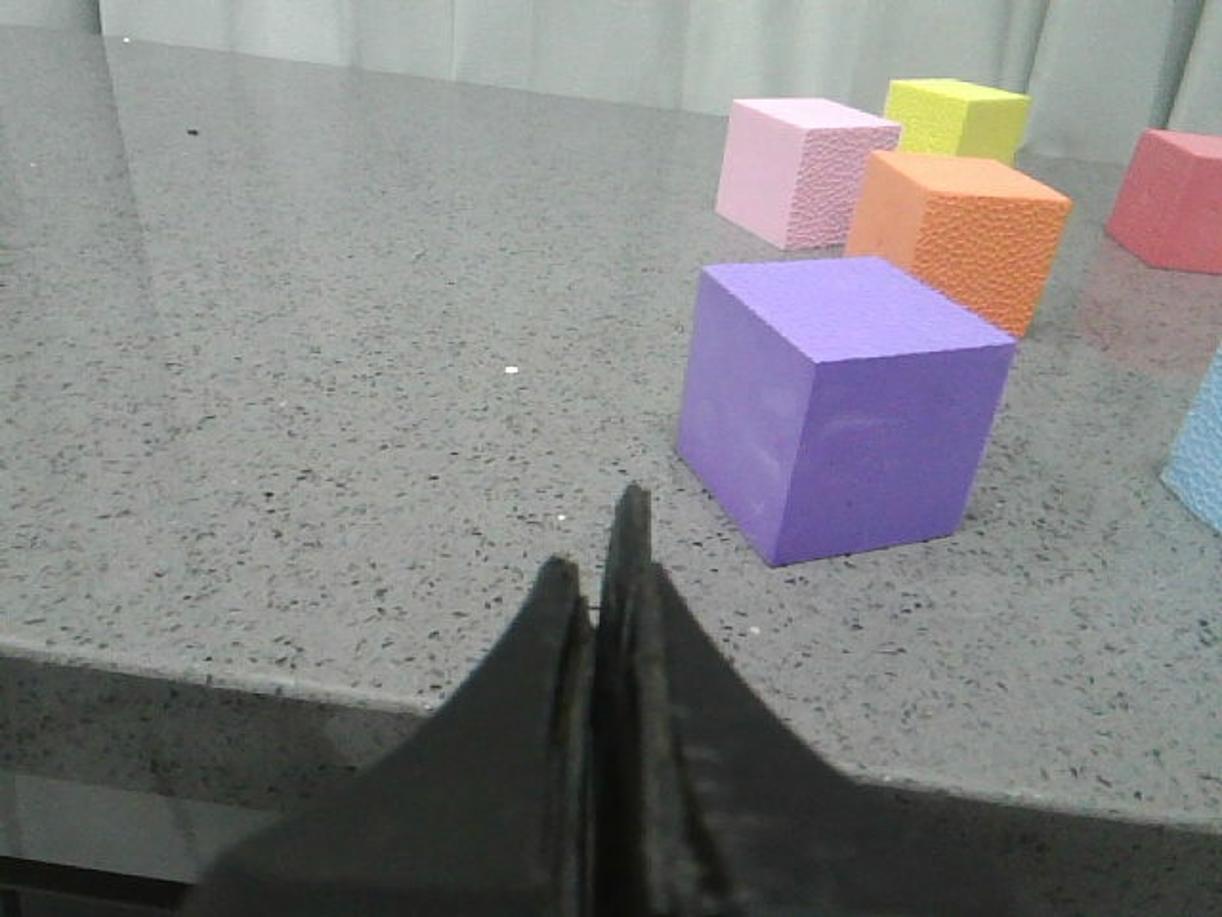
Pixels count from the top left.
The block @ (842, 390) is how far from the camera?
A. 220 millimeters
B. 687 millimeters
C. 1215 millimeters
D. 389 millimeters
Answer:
A
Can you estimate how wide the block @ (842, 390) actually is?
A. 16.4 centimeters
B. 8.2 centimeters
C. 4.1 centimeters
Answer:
B
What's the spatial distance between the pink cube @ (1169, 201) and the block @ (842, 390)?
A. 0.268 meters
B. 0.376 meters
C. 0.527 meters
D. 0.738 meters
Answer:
B
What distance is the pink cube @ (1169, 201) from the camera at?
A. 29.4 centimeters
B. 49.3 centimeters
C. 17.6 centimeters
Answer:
B
